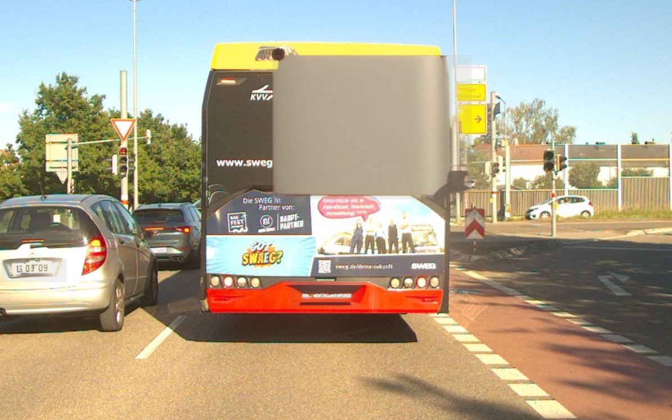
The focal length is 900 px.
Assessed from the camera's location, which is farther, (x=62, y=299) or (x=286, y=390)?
(x=62, y=299)

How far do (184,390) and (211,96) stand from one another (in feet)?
9.89

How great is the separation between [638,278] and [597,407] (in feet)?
39.4

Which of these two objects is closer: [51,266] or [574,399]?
[574,399]

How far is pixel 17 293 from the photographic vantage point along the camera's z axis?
10.2 m

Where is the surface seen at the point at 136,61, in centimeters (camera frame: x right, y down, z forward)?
(-724, -512, 3272)

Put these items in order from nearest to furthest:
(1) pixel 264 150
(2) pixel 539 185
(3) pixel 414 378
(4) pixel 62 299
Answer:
(3) pixel 414 378 < (1) pixel 264 150 < (4) pixel 62 299 < (2) pixel 539 185

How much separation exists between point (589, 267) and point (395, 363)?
12.8 metres

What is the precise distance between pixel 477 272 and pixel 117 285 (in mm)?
10235

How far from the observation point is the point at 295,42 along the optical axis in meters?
9.09

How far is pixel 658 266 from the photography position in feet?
67.6

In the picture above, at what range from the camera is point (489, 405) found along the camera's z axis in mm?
6837

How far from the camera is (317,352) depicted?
30.2 ft

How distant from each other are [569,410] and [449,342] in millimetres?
3156

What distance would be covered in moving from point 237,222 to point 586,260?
15.5 m

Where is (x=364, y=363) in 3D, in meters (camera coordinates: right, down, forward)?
(0.27, 1.37, 8.51)

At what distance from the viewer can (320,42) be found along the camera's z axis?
9.10m

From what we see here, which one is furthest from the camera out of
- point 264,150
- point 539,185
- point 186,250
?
point 539,185

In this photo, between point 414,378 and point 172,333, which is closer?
point 414,378

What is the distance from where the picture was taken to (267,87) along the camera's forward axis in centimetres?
901

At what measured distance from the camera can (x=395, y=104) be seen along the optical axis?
9.07m

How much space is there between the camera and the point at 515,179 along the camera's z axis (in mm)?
65896

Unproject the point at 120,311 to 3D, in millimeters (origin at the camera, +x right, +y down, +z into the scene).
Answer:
(-2547, 1137, 10707)
